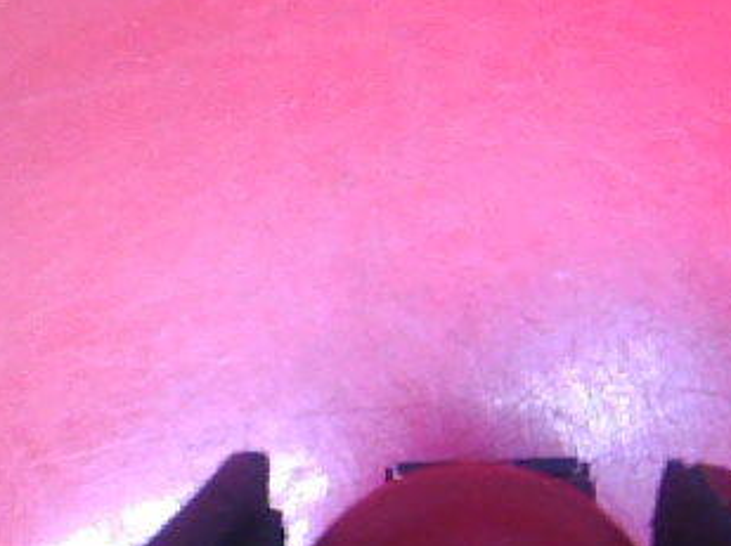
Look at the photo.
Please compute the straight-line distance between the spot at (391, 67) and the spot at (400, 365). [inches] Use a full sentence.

A string stretched from the spot at (391, 67) to the spot at (400, 365) would measure 2.1 in.

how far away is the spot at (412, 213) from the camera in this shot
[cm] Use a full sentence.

From the lens, the spot at (412, 213) is about 20.1 cm away.

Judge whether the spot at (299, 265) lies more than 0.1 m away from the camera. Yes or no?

yes

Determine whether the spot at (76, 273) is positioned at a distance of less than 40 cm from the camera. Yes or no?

yes

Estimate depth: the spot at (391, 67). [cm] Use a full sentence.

Relative to the camera, the spot at (391, 67) sits at a depth of 20.6 cm.

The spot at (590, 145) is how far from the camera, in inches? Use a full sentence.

Measured from the camera, the spot at (590, 145) is 7.9 in away.

